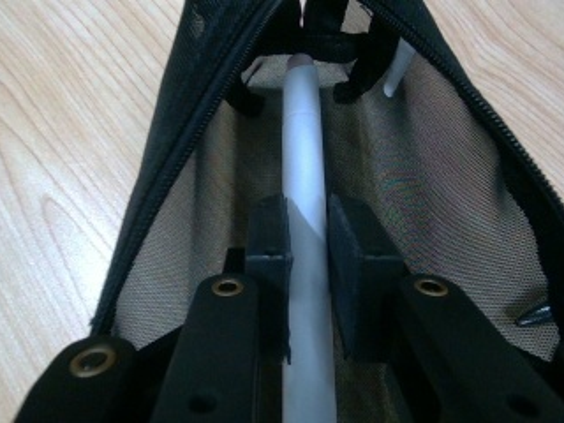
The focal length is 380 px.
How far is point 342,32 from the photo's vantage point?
0.120 metres

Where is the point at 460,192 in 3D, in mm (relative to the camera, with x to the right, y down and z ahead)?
(70, -7, 152)

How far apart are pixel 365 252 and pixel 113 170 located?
11.9 cm

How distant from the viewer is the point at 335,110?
161 mm

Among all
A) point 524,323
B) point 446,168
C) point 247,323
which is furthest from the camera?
point 446,168

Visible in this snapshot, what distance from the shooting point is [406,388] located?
69 mm

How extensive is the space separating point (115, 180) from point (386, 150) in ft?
0.365

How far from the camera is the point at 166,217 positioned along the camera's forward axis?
0.483 feet

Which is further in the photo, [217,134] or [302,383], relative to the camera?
[217,134]

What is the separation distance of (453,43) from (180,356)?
0.173 m

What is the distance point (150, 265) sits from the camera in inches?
5.44

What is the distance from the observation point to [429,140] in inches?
6.21

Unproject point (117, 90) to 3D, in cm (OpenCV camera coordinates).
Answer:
(-7.2, -5.3, 16.4)

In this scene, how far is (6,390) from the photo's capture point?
134 millimetres

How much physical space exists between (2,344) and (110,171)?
2.99 inches

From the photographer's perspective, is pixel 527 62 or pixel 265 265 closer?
pixel 265 265

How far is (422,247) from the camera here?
0.147 m

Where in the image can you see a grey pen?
(305, 133)
